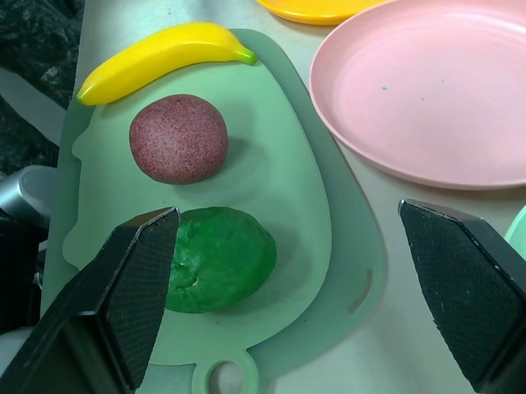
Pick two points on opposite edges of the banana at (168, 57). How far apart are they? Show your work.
True span ≈ 13.8 cm
Edges: (86, 79), (236, 39)
Span in the image = √((236 - 86)² + (79 - 39)²) = 155 px
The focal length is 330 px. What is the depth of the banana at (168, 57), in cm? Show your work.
Depth = focal length · true span / span in the image = 330 · 13.8 / 155 = 29.4 cm
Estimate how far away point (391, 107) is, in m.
0.24
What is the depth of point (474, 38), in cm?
26.1
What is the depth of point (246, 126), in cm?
25.2
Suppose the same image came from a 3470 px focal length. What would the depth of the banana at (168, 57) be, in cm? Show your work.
Depth = focal length · true span / span in the image = 3470 · 13.8 / 155 = 308.9 cm
